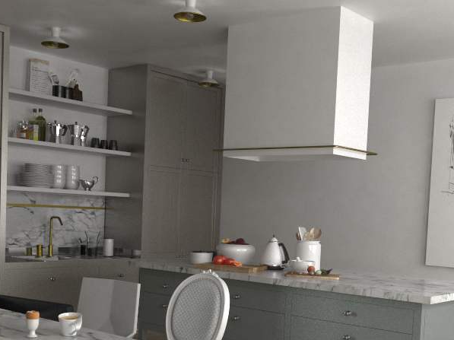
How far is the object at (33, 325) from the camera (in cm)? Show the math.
Endpoints: (33, 310), (33, 337)
True size ≈ 10.6 cm
Apparent size = 337 − 310 = 27 px
Focal length ≈ 670 px
Distance = focal length × true size / apparent size = 670 × 10.6 / 27 = 263.0 cm
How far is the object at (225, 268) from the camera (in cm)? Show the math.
Endpoints: (193, 266), (266, 269)
True size ≈ 48.2 cm
Apparent size = √((266 − 193)² + (269 − 266)²) = 73 px
Distance = focal length × true size / apparent size = 670 × 48.2 / 73 = 442.4 cm
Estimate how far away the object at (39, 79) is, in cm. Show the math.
Endpoints: (39, 58), (39, 93)
True size ≈ 28.8 cm
Apparent size = 93 − 58 = 35 px
Distance = focal length × true size / apparent size = 670 × 28.8 / 35 = 551.3 cm
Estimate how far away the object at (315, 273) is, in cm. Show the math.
Endpoints: (295, 272), (330, 272)
True size ≈ 21.3 cm
Apparent size = 330 − 295 = 35 px
Distance = focal length × true size / apparent size = 670 × 21.3 / 35 = 407.7 cm
